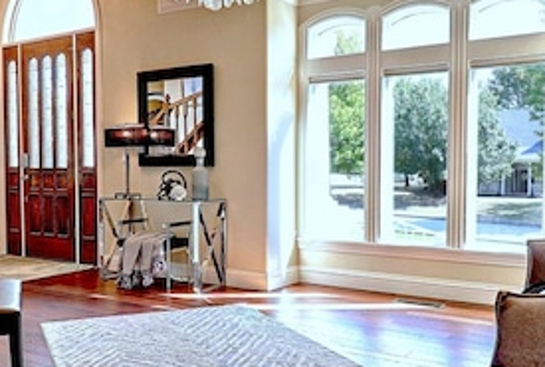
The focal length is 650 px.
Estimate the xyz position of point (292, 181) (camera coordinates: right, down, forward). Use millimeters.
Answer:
(190, -13, 6388)

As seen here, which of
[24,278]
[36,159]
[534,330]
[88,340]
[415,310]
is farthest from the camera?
[36,159]

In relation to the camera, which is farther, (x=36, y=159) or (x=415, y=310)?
(x=36, y=159)

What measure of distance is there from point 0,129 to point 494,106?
5.89 metres

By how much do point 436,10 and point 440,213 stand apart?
1741 millimetres

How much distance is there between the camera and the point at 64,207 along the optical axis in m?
7.61

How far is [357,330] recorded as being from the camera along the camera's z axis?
4.61m

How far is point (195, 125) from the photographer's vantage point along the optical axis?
6507 millimetres

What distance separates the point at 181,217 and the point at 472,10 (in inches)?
131

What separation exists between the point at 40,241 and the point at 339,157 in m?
3.89

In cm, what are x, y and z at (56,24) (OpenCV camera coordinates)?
(-257, -187, 778)

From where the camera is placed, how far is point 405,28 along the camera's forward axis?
5912 mm

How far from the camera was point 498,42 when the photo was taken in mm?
5342

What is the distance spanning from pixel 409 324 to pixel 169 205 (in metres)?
2.93

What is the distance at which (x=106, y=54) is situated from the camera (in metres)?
7.11

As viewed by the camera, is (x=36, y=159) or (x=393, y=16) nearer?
(x=393, y=16)

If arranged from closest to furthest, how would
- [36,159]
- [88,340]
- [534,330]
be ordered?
[534,330]
[88,340]
[36,159]

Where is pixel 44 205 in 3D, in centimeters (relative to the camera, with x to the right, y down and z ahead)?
(-275, 27, 780)

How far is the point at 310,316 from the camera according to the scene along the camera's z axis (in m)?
5.06

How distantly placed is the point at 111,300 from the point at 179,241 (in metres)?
0.97

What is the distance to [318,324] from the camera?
15.8ft

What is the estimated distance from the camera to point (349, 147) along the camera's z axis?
627cm
